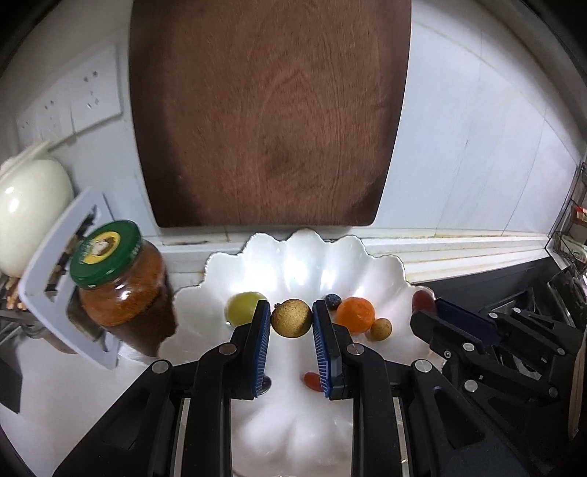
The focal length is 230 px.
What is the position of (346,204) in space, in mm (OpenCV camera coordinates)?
(61, -49, 242)

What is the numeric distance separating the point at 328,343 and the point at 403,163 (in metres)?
0.253

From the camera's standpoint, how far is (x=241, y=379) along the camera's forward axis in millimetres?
68

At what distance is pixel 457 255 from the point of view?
1.168 feet

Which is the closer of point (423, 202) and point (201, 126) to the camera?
point (201, 126)

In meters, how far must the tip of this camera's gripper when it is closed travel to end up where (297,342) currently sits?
0.132

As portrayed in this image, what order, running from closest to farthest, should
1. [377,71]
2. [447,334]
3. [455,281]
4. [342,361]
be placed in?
[342,361] → [447,334] → [377,71] → [455,281]

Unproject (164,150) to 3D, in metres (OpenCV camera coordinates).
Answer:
(-0.125, -0.097, 0.182)

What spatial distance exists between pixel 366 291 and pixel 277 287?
11.5cm

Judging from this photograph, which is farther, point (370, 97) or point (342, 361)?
point (370, 97)

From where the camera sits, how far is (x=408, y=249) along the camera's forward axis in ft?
1.090

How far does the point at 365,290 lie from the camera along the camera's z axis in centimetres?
27.8

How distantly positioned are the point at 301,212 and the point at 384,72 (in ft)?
0.570

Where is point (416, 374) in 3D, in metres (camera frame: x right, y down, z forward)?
(0.044, 0.043, 0.060)

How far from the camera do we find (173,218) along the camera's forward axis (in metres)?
0.236

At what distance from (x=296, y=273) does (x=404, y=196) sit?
0.184 metres

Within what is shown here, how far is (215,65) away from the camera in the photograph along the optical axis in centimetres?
13.7

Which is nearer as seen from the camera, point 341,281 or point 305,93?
point 305,93

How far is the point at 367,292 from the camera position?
0.906ft

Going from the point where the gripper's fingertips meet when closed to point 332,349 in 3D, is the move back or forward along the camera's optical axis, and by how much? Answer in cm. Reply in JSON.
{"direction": "back", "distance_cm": 5.1}

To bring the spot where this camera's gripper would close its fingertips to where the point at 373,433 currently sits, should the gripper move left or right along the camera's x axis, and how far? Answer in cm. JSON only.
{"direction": "right", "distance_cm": 2.1}

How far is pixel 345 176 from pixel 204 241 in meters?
0.207

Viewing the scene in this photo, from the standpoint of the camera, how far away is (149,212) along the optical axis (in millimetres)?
259

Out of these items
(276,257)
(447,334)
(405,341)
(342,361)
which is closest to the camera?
(342,361)

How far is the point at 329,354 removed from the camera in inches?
3.03

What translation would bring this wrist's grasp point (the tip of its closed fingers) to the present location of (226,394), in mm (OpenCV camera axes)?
(-21, 12, -71)

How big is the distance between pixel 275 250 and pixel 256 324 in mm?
191
